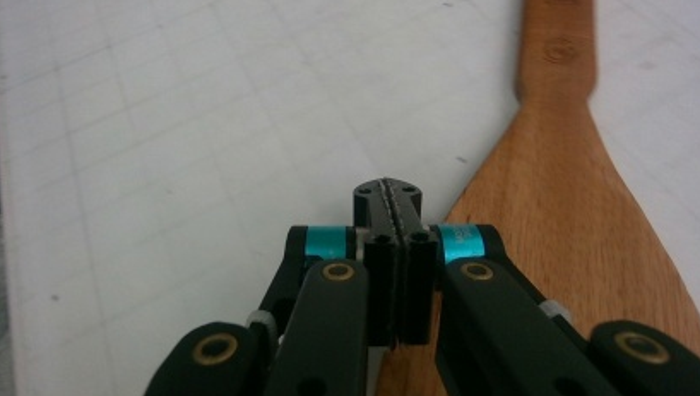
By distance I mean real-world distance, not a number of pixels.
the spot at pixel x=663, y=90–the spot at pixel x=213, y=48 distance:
164 millimeters.
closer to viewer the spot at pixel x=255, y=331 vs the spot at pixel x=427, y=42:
The spot at pixel x=255, y=331.
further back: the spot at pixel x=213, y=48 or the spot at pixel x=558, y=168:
The spot at pixel x=213, y=48.
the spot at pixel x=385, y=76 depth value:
136 millimeters.
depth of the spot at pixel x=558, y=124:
120 millimeters.
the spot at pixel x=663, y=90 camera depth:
123 millimeters.
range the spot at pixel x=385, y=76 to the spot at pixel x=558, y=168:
66 millimeters.
